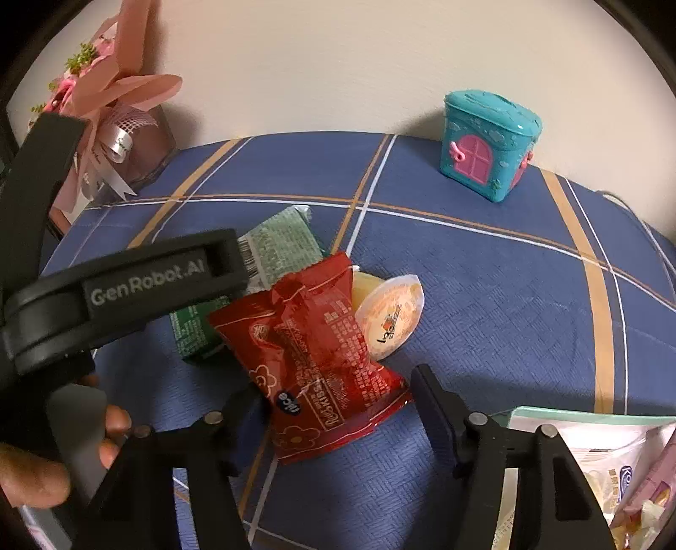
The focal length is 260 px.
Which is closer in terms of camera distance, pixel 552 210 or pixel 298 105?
pixel 552 210

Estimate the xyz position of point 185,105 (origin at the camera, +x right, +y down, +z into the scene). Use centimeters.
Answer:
(-25.3, -30.9, 27.5)

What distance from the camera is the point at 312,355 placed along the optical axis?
0.095m

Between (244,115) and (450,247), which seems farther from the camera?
(244,115)

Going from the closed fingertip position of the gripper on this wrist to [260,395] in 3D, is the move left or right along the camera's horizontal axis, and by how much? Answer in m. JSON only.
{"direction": "left", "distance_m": 0.032}

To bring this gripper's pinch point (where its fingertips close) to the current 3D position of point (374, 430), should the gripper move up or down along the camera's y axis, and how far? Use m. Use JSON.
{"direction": "down", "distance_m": 0.028}

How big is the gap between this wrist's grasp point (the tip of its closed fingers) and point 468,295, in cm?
8.7

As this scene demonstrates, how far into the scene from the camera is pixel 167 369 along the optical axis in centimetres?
14.1

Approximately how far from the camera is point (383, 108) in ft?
0.808

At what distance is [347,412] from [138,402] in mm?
150

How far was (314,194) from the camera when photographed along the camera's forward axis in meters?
0.209

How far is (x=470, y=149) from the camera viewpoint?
0.173 m

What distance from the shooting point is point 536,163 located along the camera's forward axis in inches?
8.92

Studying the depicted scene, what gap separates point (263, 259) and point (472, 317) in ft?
0.415

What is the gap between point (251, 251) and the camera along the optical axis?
0.150 meters

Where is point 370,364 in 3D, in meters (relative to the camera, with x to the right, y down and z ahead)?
(0.011, 0.027, 0.101)

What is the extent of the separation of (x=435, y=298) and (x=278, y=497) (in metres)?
0.142

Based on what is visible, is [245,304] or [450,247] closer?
[245,304]

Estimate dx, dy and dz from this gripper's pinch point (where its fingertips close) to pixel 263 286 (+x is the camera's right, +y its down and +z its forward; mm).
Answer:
(-43, -43, 5)

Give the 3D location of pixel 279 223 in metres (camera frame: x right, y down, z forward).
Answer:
(-0.040, -0.047, 0.157)

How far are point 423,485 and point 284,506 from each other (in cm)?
7.0

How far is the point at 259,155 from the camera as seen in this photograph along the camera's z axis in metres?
0.268

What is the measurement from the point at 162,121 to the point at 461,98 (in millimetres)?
438

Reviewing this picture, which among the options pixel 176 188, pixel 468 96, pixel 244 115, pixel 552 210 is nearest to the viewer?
pixel 468 96

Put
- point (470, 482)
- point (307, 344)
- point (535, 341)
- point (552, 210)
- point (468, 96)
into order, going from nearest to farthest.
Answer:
point (470, 482), point (307, 344), point (535, 341), point (468, 96), point (552, 210)

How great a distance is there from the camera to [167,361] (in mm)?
144

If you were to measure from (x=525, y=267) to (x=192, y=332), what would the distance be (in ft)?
0.722
